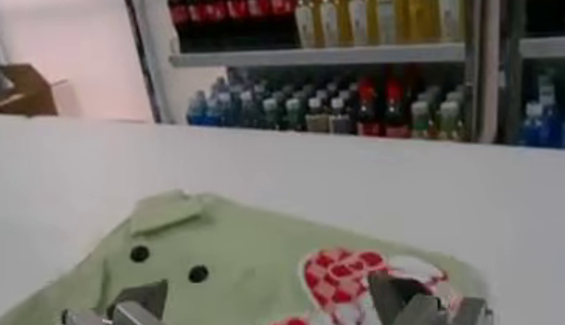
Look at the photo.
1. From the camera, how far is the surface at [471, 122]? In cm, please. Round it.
117 cm
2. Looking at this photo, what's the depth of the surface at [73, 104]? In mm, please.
2958 mm
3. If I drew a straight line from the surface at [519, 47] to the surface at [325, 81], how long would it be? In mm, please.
605 mm
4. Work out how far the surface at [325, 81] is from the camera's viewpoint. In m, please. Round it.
1.59 m
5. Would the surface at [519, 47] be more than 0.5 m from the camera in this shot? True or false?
True
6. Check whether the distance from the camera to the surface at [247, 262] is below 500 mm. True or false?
True
